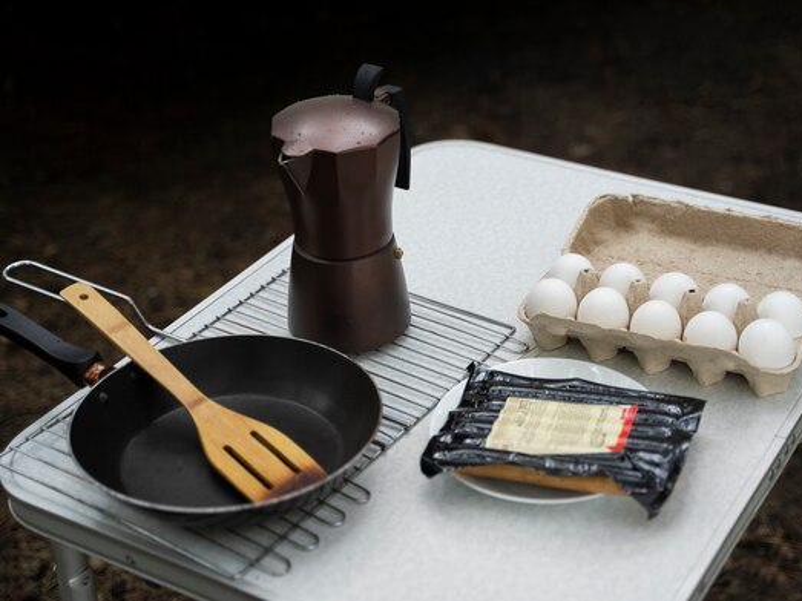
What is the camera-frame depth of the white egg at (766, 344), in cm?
111.9
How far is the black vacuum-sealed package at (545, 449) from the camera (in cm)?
103.5
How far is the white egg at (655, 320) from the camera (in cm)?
115.2
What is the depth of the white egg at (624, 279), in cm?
122.1
